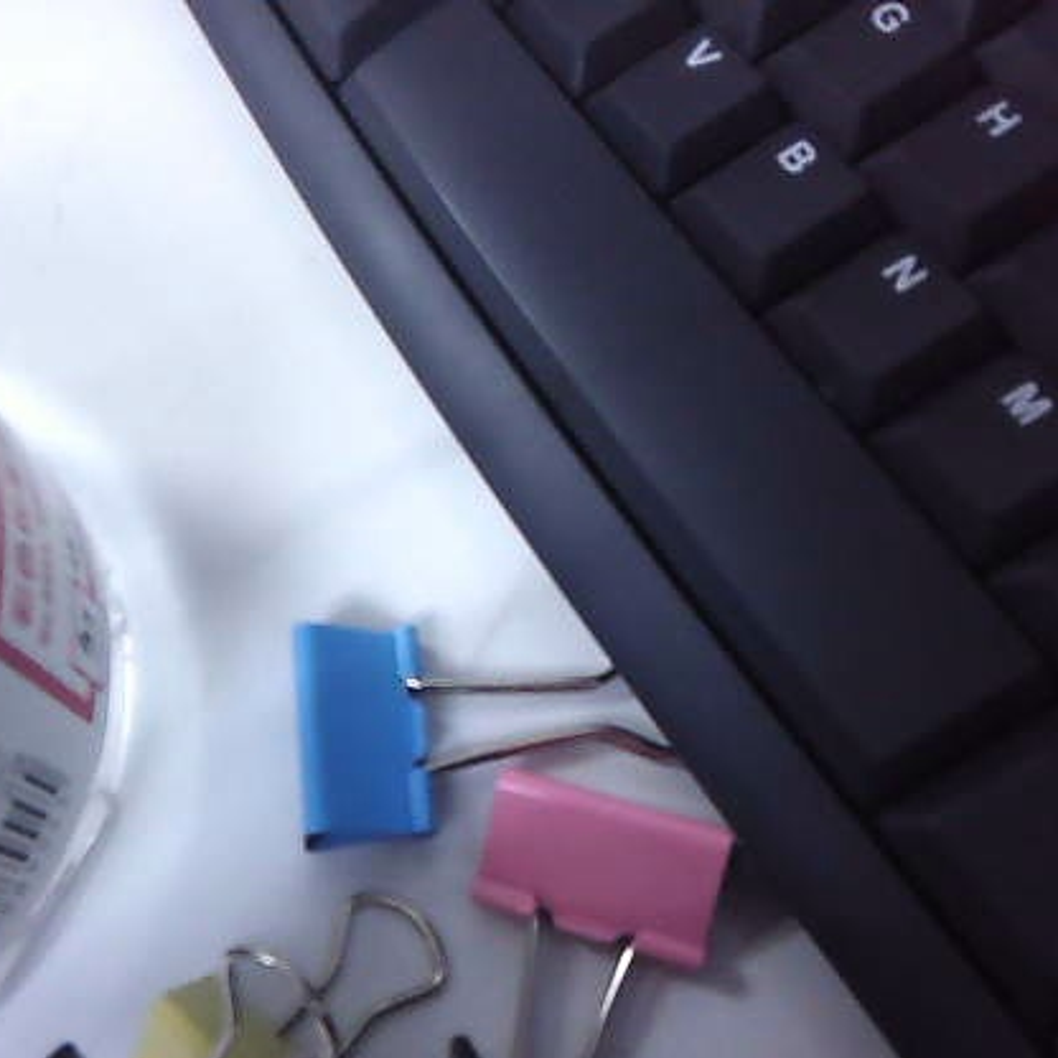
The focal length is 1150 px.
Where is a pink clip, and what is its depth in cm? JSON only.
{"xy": [621, 871], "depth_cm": 12.4}
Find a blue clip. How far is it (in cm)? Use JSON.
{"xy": [362, 718], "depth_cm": 13.5}
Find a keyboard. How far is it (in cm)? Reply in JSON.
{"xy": [787, 298], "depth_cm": 13.1}
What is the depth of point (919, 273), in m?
0.127
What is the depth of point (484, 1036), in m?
0.128
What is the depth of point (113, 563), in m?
0.155
